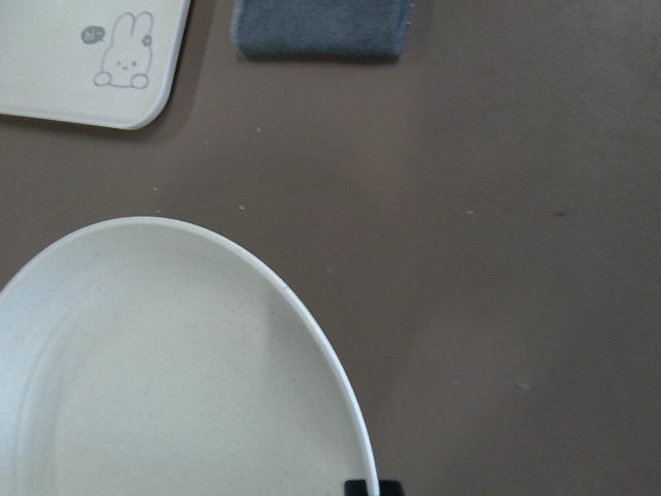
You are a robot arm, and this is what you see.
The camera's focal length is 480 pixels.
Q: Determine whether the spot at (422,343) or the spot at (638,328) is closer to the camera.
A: the spot at (638,328)
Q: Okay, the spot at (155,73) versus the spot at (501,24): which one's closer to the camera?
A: the spot at (501,24)
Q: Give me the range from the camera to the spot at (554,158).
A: 0.260m
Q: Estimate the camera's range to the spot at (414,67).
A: 0.297m
